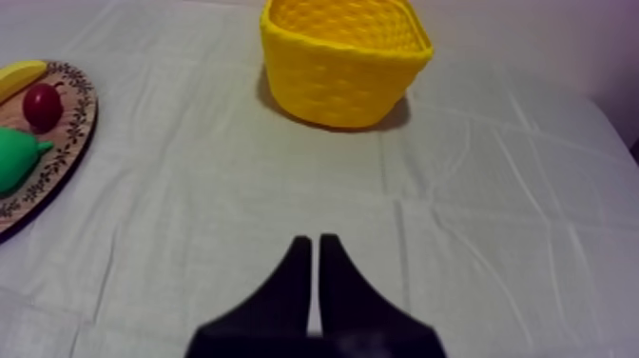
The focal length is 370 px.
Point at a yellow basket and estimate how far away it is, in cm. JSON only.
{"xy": [349, 48], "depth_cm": 31.2}
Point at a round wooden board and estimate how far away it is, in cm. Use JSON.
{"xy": [69, 135], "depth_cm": 30.8}
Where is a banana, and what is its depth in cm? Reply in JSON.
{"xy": [23, 71], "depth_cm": 33.1}
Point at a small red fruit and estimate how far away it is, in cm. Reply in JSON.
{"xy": [43, 109], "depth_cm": 29.6}
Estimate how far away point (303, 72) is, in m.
0.337
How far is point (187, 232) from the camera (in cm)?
28.0
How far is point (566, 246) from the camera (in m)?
0.352
